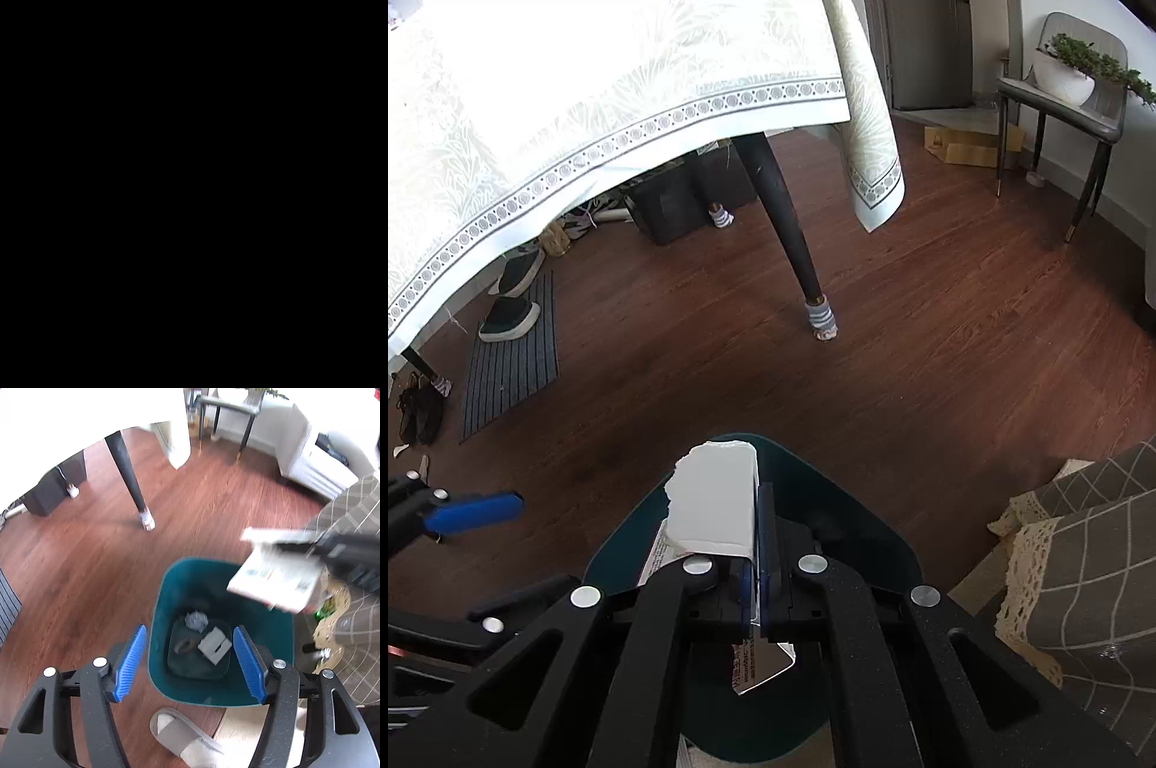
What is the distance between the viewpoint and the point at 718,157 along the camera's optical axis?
0.845m

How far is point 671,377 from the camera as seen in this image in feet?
2.308

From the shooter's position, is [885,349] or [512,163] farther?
[885,349]

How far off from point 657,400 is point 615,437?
0.110m

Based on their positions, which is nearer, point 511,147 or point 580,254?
point 511,147

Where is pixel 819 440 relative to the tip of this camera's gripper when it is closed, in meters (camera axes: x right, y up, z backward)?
(0.082, -0.051, -0.457)

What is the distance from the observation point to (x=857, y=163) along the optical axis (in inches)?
13.88

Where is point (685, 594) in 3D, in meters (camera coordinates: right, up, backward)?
(-0.018, -0.046, -0.068)

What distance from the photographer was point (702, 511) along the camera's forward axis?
9.8 centimetres

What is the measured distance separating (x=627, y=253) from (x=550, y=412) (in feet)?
1.831

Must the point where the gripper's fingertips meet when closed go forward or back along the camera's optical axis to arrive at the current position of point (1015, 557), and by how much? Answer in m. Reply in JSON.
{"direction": "forward", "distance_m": 0.056}

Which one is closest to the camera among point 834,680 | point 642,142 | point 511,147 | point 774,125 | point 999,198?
point 834,680

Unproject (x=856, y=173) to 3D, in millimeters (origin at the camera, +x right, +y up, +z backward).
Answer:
(100, 247, -365)

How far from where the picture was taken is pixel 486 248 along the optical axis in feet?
0.781

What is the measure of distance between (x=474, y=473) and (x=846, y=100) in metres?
1.016

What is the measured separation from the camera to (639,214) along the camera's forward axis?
3.019 ft

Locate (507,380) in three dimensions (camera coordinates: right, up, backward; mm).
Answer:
(-717, 18, -798)

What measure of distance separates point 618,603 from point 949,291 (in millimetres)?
833

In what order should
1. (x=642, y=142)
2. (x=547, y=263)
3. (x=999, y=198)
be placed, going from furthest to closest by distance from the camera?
(x=547, y=263) → (x=999, y=198) → (x=642, y=142)

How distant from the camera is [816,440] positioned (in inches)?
23.02

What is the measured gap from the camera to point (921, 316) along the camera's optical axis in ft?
2.290

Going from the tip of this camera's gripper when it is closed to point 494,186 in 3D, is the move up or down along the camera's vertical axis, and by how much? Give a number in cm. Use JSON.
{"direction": "up", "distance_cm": 20.8}

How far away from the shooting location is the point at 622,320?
829mm

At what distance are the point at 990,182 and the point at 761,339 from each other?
1094 millimetres

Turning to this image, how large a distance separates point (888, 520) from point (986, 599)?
0.674ft

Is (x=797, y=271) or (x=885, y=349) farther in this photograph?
(x=885, y=349)

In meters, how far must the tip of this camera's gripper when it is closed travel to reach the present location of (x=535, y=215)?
0.287
